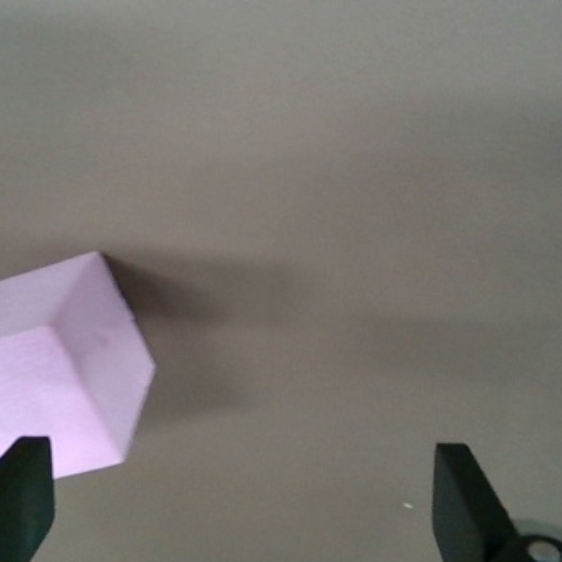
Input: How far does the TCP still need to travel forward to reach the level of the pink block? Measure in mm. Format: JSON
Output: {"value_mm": 48}
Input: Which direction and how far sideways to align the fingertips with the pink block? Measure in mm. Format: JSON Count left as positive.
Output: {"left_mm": 70}
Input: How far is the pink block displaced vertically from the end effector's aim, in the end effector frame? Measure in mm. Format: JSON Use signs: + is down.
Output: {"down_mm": -18}
